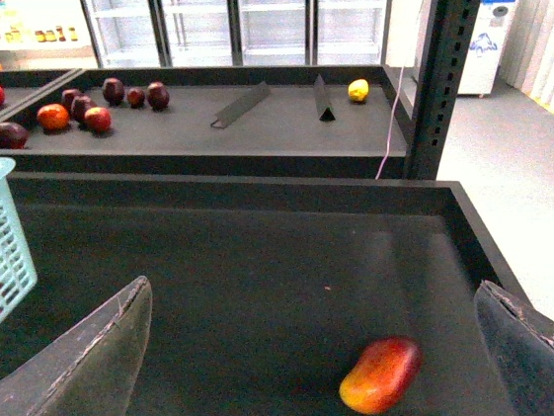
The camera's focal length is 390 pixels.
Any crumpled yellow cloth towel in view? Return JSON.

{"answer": false}

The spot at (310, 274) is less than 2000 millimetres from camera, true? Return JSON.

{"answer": true}

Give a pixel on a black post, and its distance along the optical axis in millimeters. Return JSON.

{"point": [443, 62], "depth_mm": 661}

